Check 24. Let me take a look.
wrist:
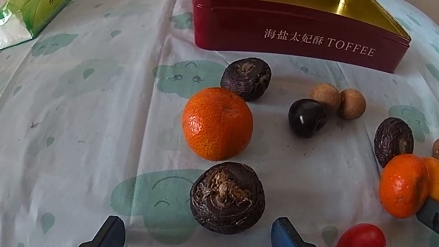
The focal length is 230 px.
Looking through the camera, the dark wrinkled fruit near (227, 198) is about 0.104 meters away.
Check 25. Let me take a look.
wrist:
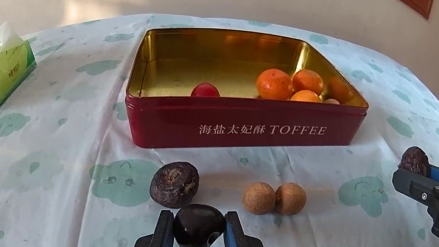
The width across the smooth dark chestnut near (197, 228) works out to 0.024 meters.
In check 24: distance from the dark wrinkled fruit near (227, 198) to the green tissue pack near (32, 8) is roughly 0.335 meters
